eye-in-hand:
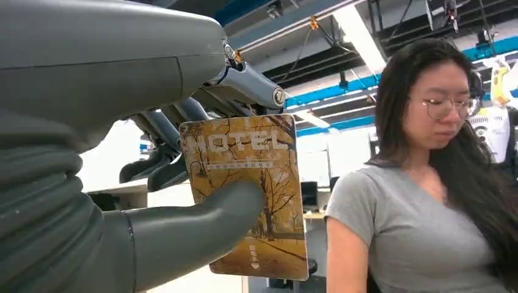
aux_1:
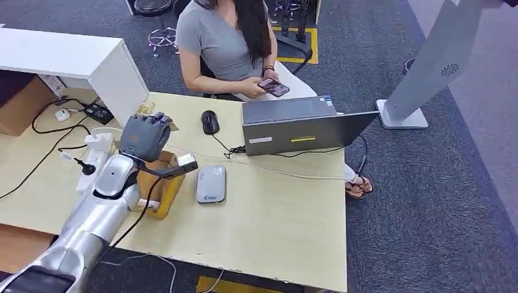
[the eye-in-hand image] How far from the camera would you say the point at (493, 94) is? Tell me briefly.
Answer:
That's 1.48 m.
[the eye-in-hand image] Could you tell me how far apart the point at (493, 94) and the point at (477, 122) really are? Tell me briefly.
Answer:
About 0.20 m apart.
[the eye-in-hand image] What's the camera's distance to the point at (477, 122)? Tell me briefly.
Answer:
The point at (477, 122) sits about 1.46 m away.
